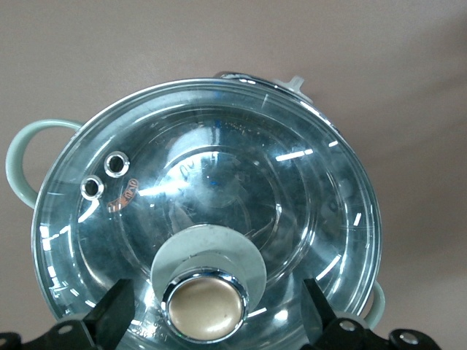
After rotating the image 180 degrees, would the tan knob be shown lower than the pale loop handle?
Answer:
No
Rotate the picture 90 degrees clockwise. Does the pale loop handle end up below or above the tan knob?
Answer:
Above
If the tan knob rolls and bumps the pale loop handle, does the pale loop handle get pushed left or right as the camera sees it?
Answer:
Left
